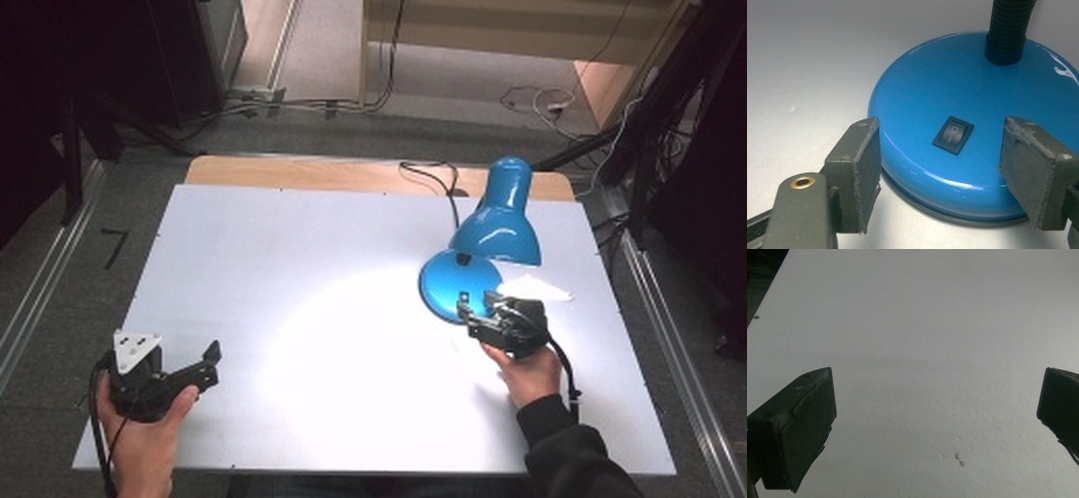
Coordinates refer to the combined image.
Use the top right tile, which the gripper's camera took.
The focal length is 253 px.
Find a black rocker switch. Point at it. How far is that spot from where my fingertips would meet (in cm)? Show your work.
Where the fingertips would meet: pixel (942, 153), depth ≈ 11.2 cm
Black rocker switch: pixel (953, 134), depth ≈ 13.4 cm
Ahead = object depth - fingertip depth = 13.4 - 11.2 = 2.2 cm
Right of the fingertips ≈ 0.7 cm
Down from the fingertips ≈ -0.9 cm
Distance = √(ahead² + right² + down²) = √(2.2² + 0.7² + (-0.9)²) = 2.5 cm
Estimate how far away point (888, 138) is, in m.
0.14
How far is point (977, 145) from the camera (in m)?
0.13
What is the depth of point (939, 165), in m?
0.13
